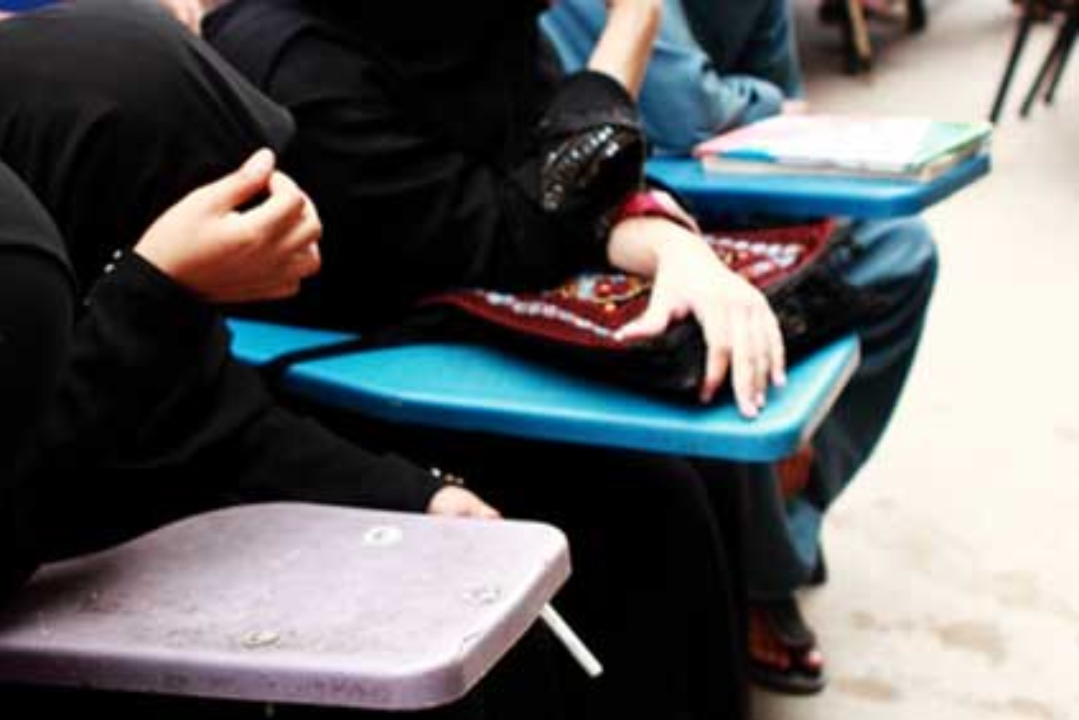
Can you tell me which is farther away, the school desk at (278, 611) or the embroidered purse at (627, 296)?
The more distant is the embroidered purse.
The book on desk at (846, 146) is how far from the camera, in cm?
Depth: 205.8 cm.
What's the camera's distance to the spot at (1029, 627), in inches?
Depth: 99.8 in.
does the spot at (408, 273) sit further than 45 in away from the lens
yes
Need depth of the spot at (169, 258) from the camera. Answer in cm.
The camera is 144.7 cm from the spot at (169, 258).
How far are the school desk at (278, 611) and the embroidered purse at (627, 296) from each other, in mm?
~556 mm
